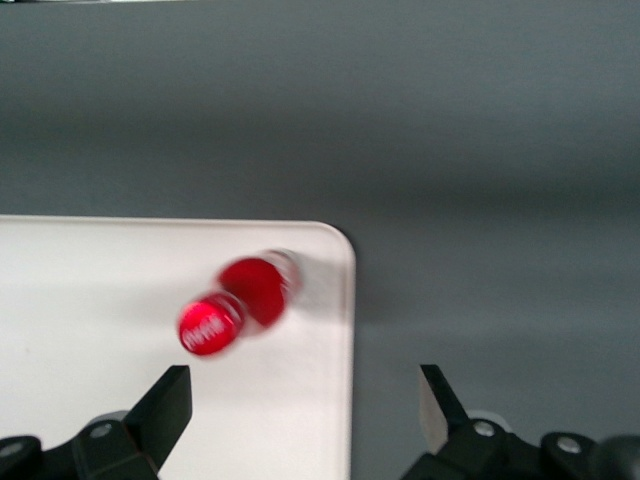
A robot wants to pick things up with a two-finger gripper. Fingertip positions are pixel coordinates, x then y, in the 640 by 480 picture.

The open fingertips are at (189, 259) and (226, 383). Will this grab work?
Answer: Yes

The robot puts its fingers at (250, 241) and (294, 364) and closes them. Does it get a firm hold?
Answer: No

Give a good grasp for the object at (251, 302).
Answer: [[221, 263], [244, 364]]

